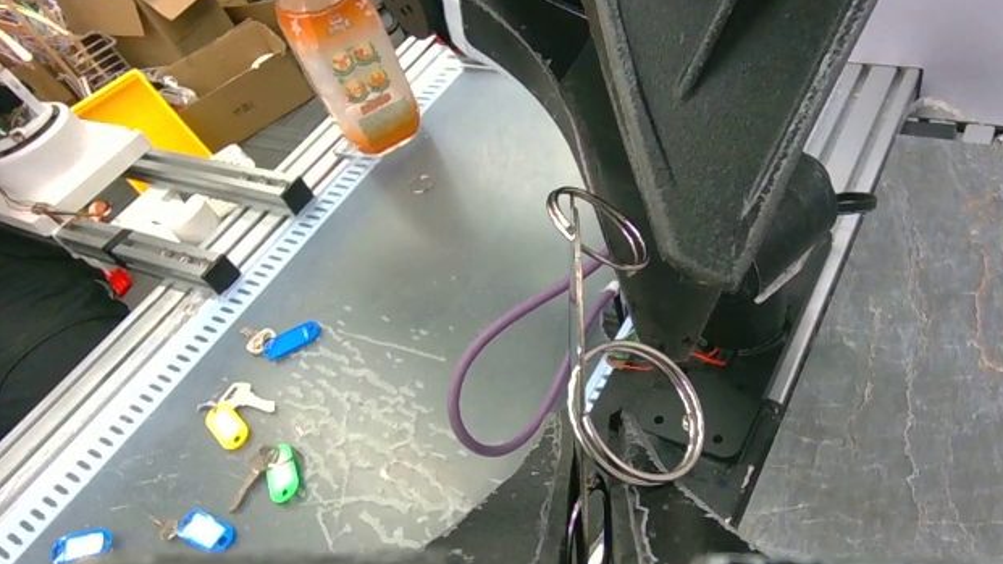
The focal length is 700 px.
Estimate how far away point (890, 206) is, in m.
0.520
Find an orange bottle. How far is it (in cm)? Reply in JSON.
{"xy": [325, 10], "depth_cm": 58.7}
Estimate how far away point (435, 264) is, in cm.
58.9
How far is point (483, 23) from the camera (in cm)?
19.1
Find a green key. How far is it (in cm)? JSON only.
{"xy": [283, 474], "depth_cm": 48.4}
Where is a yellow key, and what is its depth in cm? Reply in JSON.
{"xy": [225, 425], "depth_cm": 52.3}
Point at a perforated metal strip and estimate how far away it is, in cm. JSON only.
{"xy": [12, 535], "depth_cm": 51.9}
